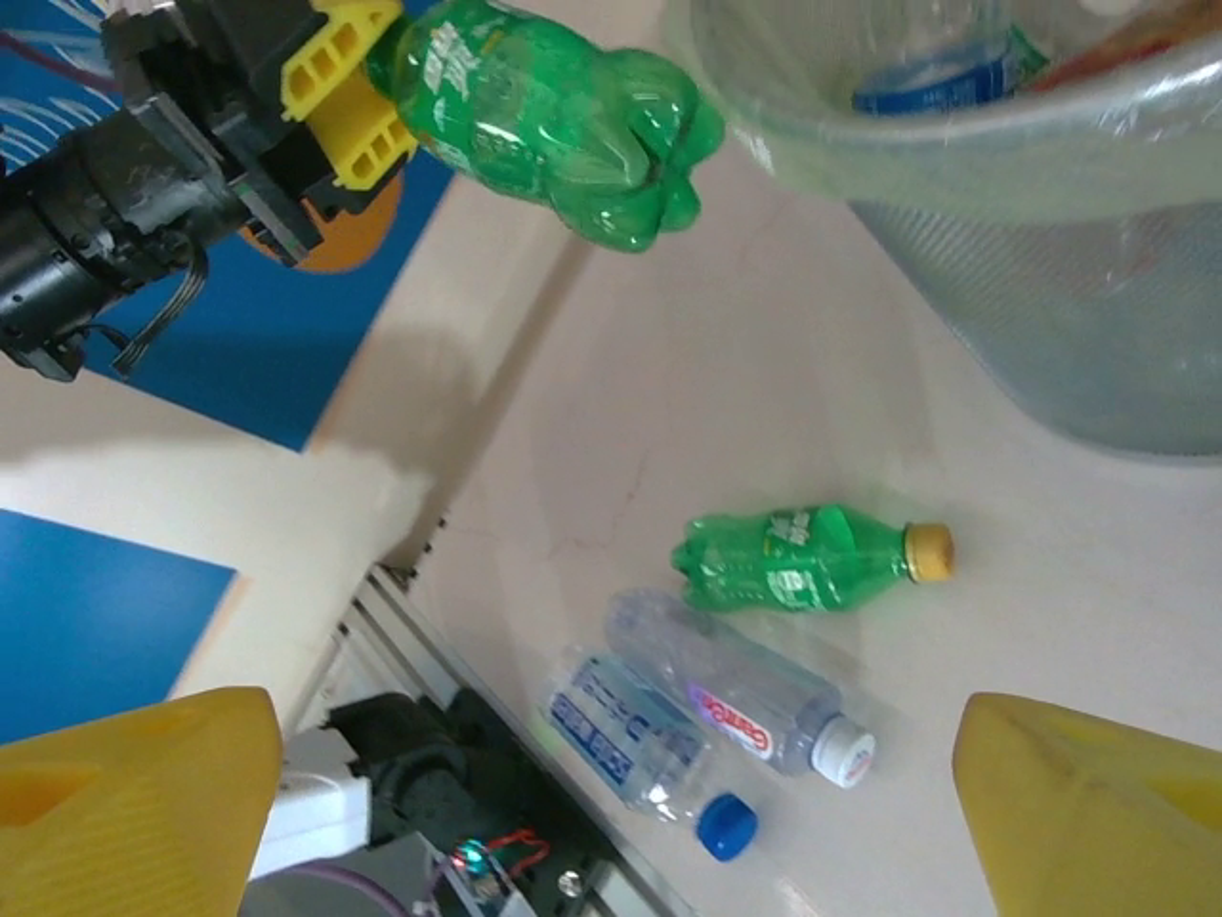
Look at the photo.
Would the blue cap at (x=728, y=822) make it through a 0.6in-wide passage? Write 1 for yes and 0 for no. 0
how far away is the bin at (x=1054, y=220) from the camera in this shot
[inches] 7.9
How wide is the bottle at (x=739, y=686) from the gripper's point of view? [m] 0.052
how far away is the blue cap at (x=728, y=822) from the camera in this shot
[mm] 402
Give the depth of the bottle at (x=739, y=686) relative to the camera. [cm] 41.5
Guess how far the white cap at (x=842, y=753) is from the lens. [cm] 37.6
